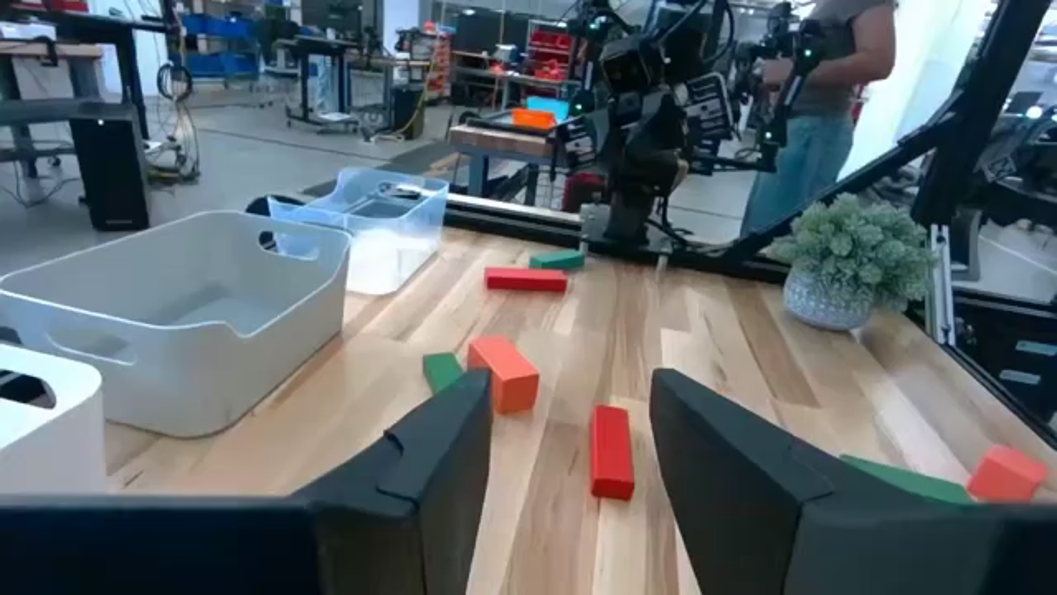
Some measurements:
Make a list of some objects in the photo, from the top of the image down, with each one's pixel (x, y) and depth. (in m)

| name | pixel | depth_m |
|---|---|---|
| blue storage bin | [233, 27] | 4.883 |
| blue storage bin | [199, 65] | 4.887 |
| blue storage bin | [233, 65] | 5.029 |
| black computer tower | [407, 116] | 4.874 |
| orange plastic bin | [529, 118] | 1.845 |
| black computer tower | [108, 141] | 2.614 |
| white plastic container | [393, 222] | 0.502 |
| potted green plant | [848, 258] | 0.532 |
| green block | [568, 260] | 0.668 |
| red block | [496, 278] | 0.586 |
| white plastic container | [161, 371] | 0.293 |
| green block | [440, 371] | 0.406 |
| orange block | [514, 387] | 0.378 |
| white plastic container | [58, 448] | 0.215 |
| red block | [611, 460] | 0.329 |
| orange block | [1004, 475] | 0.347 |

